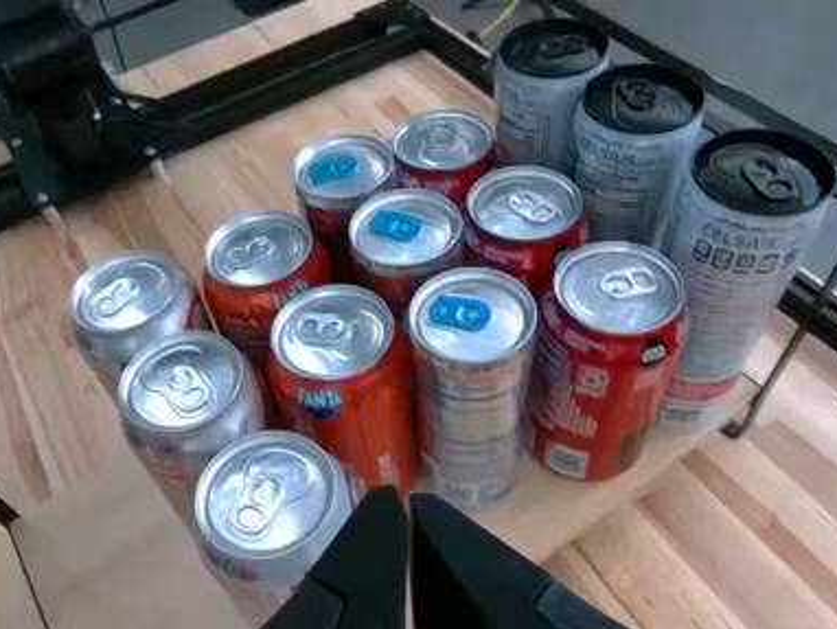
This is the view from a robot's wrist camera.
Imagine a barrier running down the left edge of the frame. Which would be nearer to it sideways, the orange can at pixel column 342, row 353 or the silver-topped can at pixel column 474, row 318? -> the orange can
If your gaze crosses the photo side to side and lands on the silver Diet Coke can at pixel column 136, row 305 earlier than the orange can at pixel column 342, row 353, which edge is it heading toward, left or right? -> right
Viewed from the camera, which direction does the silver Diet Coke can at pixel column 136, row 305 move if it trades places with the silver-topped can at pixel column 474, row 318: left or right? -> right
